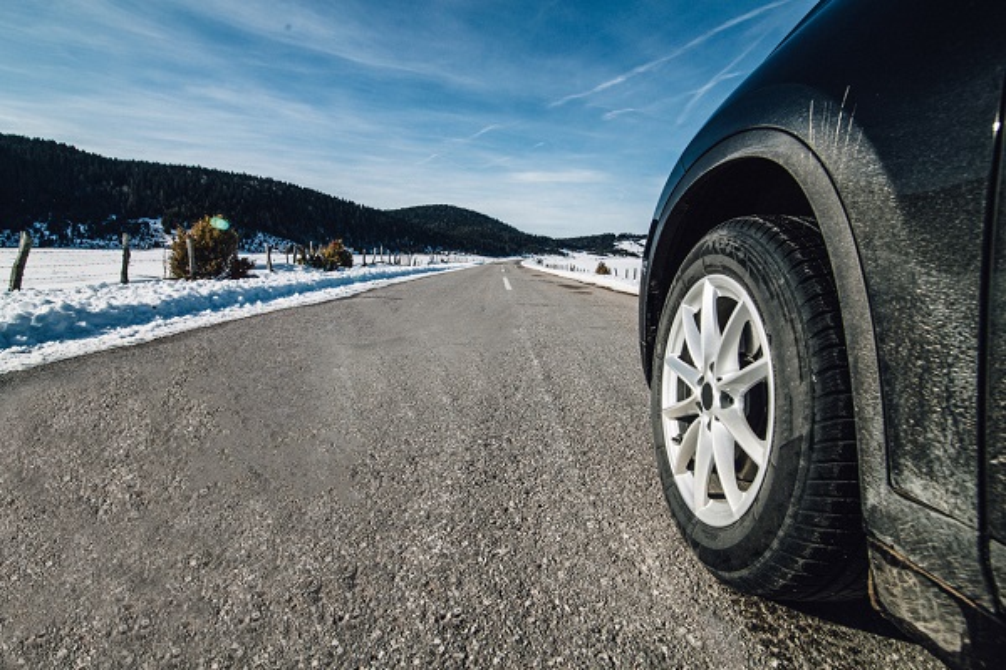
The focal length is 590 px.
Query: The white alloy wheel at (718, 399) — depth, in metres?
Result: 1.134 metres
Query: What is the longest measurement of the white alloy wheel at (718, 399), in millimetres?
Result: 494 millimetres
